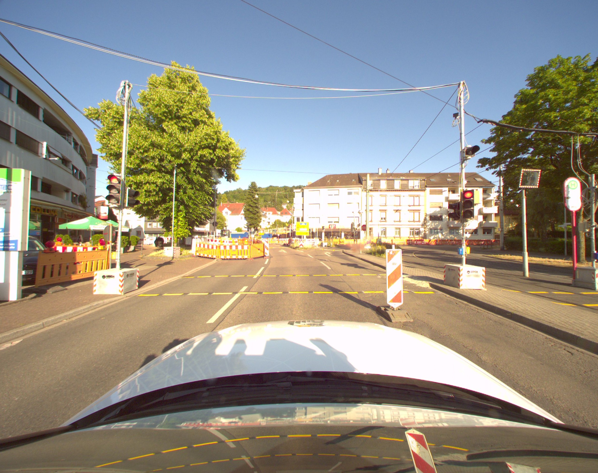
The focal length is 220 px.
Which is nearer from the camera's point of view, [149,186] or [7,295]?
[7,295]

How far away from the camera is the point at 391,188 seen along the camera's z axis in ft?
155

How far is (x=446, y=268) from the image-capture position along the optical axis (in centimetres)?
686

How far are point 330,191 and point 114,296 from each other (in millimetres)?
45930

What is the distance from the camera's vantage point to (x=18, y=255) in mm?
5280

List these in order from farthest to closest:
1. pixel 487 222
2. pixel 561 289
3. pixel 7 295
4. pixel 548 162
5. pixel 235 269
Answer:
pixel 487 222 > pixel 548 162 > pixel 235 269 > pixel 561 289 > pixel 7 295

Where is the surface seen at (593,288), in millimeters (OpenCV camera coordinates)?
(9115, 1639, 7037)

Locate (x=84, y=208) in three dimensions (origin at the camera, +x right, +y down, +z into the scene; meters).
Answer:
(-25.00, -3.03, 25.54)

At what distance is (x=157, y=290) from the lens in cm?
666

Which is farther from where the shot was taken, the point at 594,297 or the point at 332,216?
the point at 332,216

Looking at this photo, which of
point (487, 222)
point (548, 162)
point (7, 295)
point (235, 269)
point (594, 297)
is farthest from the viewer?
point (487, 222)

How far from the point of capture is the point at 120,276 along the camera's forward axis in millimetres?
6139

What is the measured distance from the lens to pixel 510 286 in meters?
7.27

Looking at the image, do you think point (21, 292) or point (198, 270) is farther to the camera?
point (198, 270)

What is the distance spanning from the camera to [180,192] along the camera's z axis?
16.3 m

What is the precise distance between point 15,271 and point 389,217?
49022 millimetres

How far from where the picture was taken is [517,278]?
884 centimetres

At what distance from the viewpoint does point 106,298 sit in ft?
18.7

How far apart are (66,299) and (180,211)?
40.8 ft

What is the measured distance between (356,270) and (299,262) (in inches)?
168

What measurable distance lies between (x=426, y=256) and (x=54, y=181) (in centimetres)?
3149

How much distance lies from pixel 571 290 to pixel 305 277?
8322 millimetres

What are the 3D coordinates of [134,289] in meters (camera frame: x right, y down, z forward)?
(-5.00, 1.59, 6.62)
